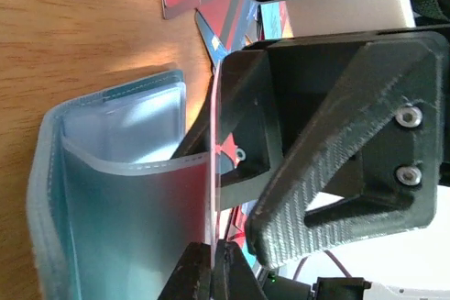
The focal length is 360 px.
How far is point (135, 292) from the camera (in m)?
0.102
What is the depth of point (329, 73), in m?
0.135
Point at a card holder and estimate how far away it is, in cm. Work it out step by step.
Pixel: (115, 209)
Edge pixels: (31, 233), (205, 201)
Span in pixels = √((205 − 31)² + (233 − 201)²) = 177 px
Real span ≈ 4.4 cm
Depth = focal length × real span ÷ span in pixels = 360 × 4.4 ÷ 177 = 8.9 cm
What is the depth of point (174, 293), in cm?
6.6
